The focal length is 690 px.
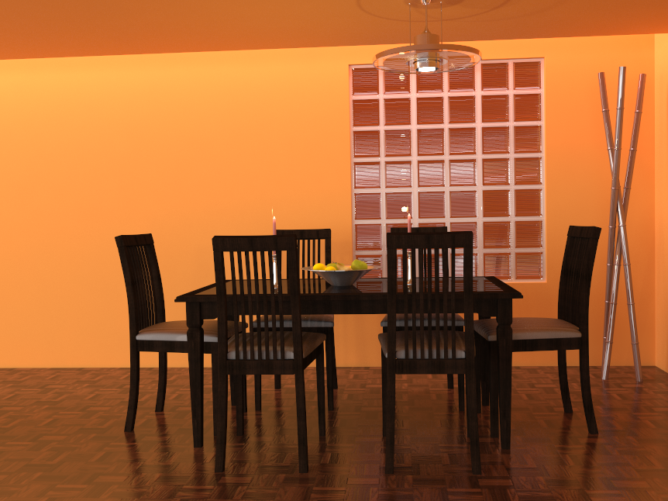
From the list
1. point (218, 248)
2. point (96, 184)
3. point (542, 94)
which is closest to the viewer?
point (218, 248)

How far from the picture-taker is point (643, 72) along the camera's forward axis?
3715mm

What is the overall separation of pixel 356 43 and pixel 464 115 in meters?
0.81

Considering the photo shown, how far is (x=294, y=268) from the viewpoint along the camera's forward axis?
7.48 ft

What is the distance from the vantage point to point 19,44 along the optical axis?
10.9 ft

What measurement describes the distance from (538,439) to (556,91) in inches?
79.7

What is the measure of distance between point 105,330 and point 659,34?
3509mm

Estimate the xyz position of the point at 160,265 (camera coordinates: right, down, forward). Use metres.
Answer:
(-1.01, 0.09, 4.02)

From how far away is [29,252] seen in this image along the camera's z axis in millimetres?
4094

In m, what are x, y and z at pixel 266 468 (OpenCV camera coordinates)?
(-0.23, 0.75, 2.36)

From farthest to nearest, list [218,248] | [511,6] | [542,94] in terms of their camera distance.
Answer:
1. [542,94]
2. [511,6]
3. [218,248]

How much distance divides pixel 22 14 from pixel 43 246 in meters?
1.62

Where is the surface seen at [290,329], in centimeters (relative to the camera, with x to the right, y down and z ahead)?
(-19, 35, 306)

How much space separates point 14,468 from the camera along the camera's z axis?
7.95 feet

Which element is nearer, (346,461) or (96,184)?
(346,461)

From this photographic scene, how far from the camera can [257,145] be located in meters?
3.93

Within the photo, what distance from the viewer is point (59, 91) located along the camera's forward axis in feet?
13.2

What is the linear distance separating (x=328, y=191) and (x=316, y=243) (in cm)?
30

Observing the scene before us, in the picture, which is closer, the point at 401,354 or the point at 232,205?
the point at 401,354

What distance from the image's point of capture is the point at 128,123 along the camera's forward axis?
13.1 feet

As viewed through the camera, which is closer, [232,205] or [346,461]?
[346,461]

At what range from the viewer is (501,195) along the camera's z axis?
384 cm

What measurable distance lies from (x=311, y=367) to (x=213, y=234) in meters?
0.95
